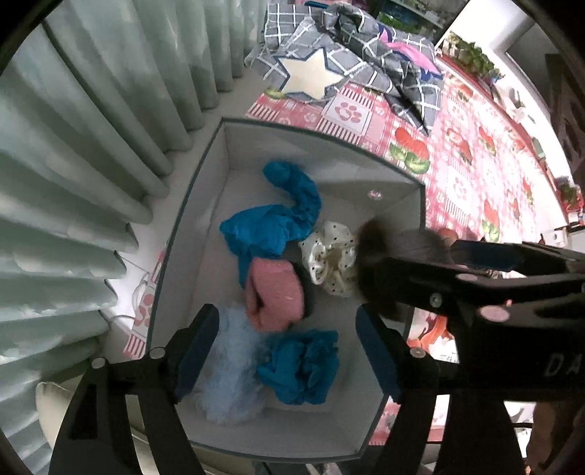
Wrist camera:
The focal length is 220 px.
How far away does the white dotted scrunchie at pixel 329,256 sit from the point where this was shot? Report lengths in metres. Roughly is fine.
Around 0.22 metres.
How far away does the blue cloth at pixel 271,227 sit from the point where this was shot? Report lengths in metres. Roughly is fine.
Around 0.22 metres.
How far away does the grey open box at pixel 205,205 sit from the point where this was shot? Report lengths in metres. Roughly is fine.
Around 0.21 metres.
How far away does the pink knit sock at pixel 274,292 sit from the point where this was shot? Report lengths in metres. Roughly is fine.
Around 0.20 metres.
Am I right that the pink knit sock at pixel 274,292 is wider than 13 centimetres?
nope
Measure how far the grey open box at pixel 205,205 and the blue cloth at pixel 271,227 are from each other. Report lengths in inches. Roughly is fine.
3 inches or so.
